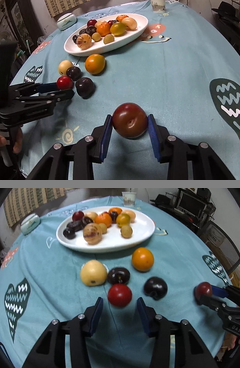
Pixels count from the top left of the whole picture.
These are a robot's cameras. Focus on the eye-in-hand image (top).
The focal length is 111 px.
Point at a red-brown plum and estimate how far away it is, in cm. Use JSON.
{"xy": [129, 122], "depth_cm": 11.1}
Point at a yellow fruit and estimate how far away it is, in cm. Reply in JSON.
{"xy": [65, 67], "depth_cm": 20.8}
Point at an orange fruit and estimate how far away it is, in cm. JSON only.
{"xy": [95, 64], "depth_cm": 18.9}
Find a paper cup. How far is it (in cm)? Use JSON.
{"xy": [158, 4], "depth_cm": 34.6}
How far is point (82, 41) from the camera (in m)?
0.245
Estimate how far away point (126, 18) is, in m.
0.267
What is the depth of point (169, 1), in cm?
48.1
